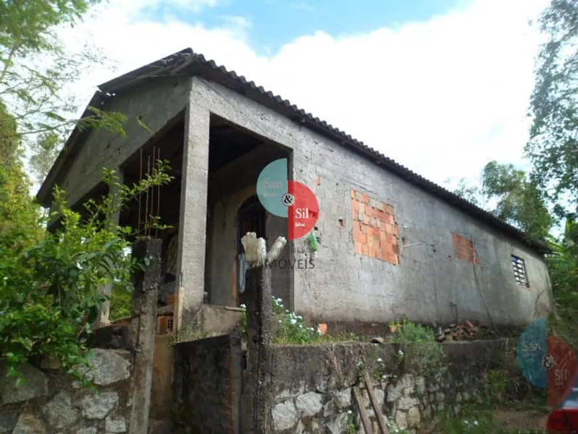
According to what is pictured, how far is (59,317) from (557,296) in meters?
19.0

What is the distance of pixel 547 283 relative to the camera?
16.6 m

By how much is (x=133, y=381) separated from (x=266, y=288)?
148 centimetres

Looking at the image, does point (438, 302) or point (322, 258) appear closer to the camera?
point (322, 258)

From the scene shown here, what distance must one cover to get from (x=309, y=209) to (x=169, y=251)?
5.12 m

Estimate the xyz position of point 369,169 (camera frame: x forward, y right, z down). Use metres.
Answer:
(9.01, 1.69, -1.00)

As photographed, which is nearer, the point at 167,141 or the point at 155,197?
the point at 167,141

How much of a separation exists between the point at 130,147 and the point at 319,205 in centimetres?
362

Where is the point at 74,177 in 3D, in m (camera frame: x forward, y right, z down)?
(10.53, -5.24, -0.98)

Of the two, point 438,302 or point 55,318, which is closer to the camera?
point 55,318

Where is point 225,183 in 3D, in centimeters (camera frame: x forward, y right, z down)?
(941, -139, -74)

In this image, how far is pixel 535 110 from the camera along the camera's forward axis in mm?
11086

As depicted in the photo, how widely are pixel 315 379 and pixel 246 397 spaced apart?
958mm

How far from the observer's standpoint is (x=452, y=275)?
10.7 meters

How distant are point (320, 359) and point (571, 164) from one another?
902 centimetres

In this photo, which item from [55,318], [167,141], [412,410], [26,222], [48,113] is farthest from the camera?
[167,141]

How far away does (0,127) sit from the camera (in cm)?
552

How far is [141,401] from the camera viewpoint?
3559mm

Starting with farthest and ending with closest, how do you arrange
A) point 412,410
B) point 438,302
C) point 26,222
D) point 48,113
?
point 438,302
point 412,410
point 48,113
point 26,222

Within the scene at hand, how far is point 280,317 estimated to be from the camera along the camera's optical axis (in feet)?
18.4

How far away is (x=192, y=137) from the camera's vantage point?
6141 millimetres

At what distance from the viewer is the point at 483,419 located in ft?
20.7

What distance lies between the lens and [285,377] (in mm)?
4535
